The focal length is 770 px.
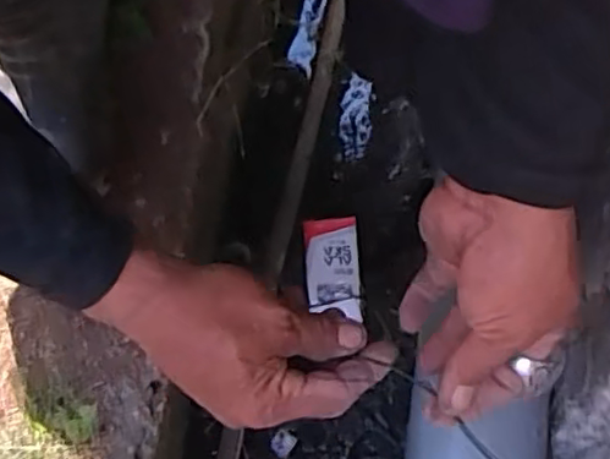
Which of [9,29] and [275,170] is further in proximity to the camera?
[275,170]

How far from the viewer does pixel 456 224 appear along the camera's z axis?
363 millimetres

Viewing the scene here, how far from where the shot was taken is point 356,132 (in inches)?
31.85

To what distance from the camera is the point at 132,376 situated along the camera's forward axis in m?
0.512

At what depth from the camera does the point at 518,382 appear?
1.312ft

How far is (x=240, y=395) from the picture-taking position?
383mm

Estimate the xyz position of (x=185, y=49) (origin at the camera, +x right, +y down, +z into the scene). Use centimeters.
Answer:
(-9.0, -13.4, 58.8)

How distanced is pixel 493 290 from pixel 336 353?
0.353 feet

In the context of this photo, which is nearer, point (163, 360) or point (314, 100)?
point (163, 360)

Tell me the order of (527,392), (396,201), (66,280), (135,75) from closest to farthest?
(66,280) → (527,392) → (135,75) → (396,201)

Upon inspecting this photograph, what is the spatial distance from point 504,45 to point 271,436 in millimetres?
478

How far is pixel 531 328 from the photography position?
36.2 cm

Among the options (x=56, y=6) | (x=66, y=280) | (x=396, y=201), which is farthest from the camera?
(x=396, y=201)

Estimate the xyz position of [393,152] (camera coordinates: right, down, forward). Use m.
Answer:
(0.090, -0.078, 0.802)

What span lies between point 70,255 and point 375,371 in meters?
0.175

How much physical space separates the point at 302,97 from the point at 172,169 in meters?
0.282

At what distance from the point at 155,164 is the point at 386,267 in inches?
11.14

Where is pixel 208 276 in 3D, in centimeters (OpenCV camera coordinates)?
(-4.9, 2.4, 38.7)

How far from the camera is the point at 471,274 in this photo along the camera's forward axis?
35.3cm

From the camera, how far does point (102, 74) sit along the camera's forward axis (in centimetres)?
54.3

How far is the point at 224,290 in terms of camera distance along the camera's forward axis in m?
0.386

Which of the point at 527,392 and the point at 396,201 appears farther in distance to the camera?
the point at 396,201

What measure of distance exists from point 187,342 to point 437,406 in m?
0.131
